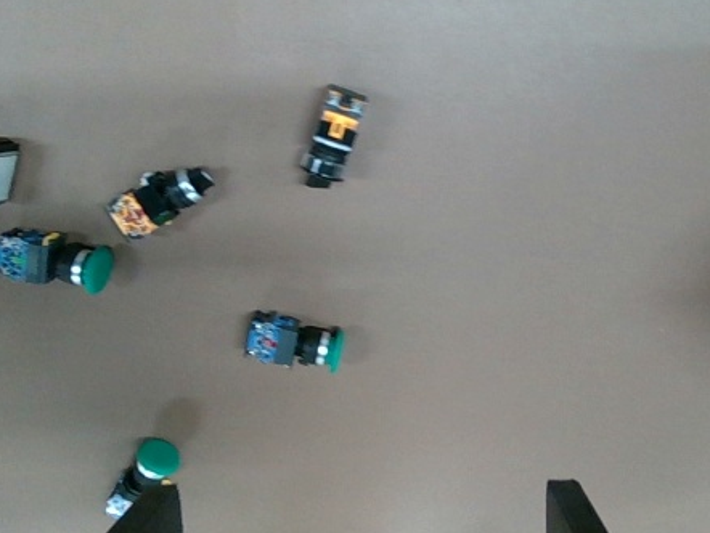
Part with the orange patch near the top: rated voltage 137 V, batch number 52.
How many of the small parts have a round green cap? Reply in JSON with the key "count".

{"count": 3}

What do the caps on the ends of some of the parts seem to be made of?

They seem to be made of plastic.

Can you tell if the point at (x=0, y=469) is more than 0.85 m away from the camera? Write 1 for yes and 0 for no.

0

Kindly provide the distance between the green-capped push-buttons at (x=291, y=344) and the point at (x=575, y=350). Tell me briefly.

Just about 0.253 m.

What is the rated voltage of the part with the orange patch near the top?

137 V

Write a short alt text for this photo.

Small electrical-looking parts lie scattered on a plain grey surface, seen from above with dark gripper tips at the bottom edge.

